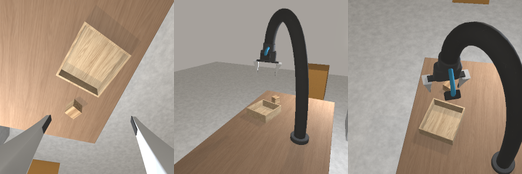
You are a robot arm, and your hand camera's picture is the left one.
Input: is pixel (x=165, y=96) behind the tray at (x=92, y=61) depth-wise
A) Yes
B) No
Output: A) Yes
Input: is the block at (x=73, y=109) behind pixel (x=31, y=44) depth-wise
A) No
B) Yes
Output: B) Yes
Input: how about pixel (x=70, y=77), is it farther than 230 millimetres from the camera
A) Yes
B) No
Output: A) Yes
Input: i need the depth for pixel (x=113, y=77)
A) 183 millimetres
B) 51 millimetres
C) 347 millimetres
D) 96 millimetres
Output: C) 347 millimetres
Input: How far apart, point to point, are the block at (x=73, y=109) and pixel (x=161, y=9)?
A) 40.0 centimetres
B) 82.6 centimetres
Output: A) 40.0 centimetres
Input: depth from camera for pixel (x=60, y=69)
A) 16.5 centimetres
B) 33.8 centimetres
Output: B) 33.8 centimetres
